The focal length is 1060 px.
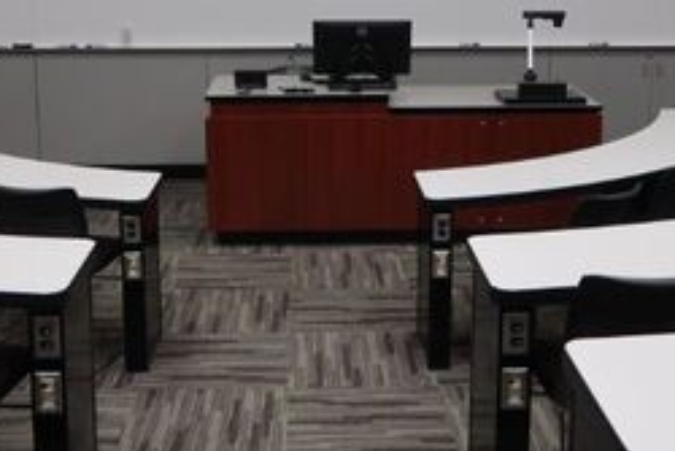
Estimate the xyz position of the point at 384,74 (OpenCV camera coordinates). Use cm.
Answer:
(26, -83, 581)

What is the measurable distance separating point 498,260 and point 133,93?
4.49 m

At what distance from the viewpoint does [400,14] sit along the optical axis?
6.97 meters

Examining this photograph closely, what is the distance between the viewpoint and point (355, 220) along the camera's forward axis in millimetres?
5640

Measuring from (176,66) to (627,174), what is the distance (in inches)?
142

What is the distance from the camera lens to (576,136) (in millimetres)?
5510

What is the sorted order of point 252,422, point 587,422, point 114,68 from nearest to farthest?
point 587,422
point 252,422
point 114,68

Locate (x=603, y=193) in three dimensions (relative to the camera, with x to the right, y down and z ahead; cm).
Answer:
(101, -13, 409)

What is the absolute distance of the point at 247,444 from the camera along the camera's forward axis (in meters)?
3.58

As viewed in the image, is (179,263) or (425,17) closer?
(179,263)

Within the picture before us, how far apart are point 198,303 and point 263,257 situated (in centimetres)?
70

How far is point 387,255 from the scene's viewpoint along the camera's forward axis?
5.49 m

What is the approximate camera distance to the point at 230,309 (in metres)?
4.78

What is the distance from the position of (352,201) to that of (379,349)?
4.66 ft

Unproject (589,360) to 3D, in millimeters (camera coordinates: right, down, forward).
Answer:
(496, 261, 2144)

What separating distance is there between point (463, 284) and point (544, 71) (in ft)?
8.46

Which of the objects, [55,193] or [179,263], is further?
[179,263]

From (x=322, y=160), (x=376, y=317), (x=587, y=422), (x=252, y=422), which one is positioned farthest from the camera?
(x=322, y=160)

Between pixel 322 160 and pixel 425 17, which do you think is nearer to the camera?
pixel 322 160

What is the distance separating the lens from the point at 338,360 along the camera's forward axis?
4.24 meters

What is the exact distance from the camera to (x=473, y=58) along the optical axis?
6995 mm

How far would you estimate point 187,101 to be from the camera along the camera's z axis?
694 centimetres

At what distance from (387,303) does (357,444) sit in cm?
131
